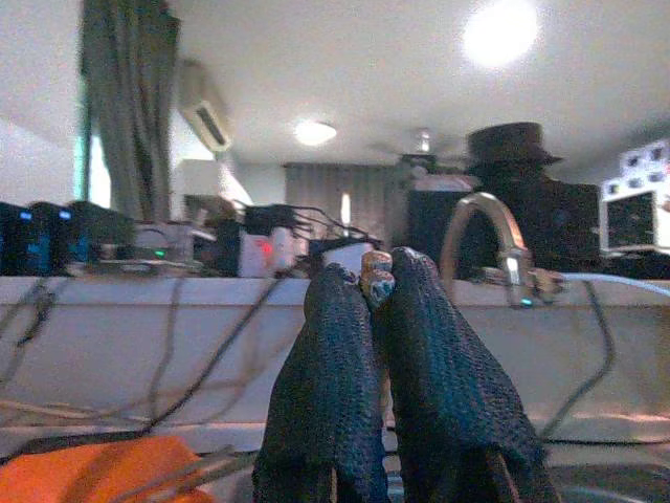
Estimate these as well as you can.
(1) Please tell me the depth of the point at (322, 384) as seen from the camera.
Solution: 63 mm
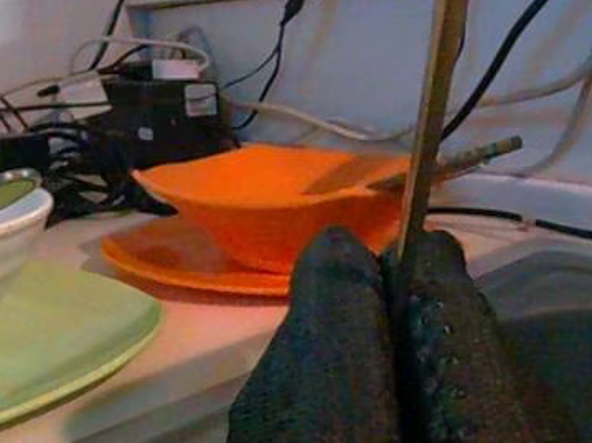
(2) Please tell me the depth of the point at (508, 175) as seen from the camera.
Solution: 512 mm
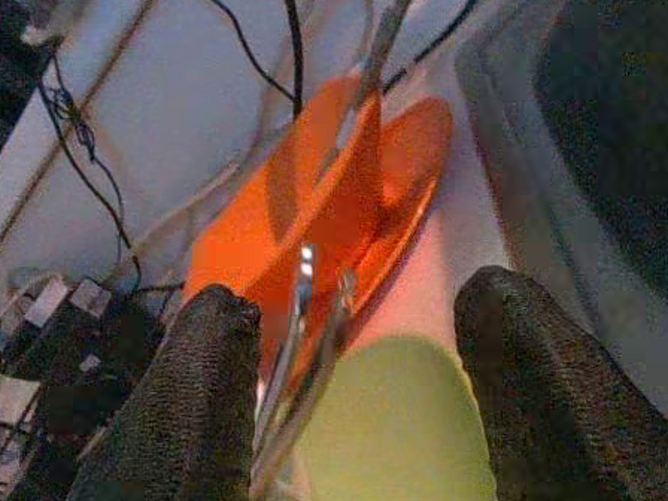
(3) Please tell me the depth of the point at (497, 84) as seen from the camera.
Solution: 350 mm
